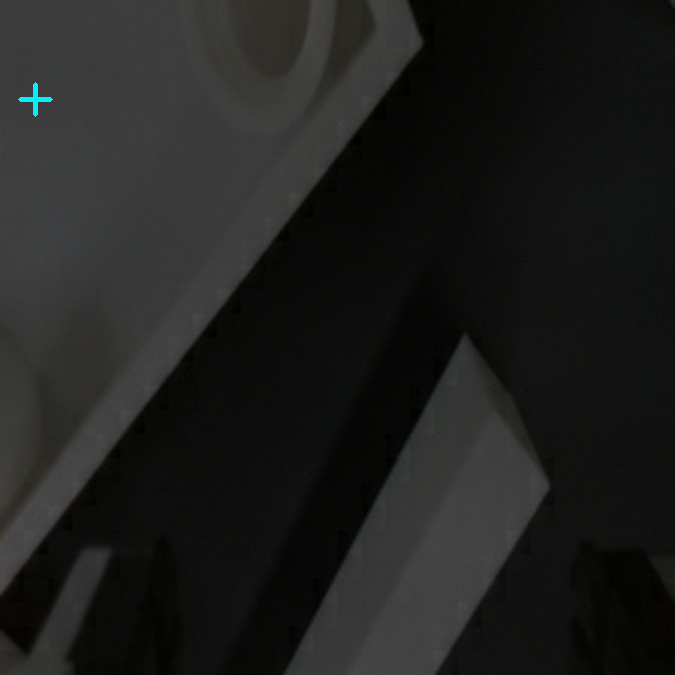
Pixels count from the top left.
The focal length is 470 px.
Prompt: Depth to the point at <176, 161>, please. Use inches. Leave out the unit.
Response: 5.3

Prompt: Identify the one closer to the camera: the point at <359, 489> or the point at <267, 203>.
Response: point at <267, 203>

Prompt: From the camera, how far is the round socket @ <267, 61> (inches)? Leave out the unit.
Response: 5.0

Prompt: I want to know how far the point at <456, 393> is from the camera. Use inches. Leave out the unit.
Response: 5.5

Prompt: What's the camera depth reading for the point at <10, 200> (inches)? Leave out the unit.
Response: 5.4

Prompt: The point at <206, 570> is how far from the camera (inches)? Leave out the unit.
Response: 6.4

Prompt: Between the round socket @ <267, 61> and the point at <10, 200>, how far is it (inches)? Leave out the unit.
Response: 3.1

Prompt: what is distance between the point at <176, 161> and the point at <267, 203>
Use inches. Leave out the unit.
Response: 1.7

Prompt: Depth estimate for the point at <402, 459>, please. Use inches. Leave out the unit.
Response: 6.0

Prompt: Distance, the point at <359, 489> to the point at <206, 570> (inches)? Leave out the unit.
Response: 2.2

